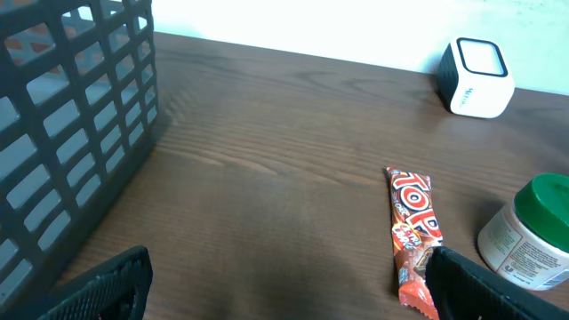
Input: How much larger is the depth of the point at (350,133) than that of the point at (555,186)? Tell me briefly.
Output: 0.163 meters behind.
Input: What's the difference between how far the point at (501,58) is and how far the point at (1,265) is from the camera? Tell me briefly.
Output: Roughly 0.300 meters.
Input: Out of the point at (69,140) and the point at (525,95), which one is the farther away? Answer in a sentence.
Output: I'd go with the point at (525,95).
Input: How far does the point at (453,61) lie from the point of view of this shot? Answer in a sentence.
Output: It's about 0.456 meters away.
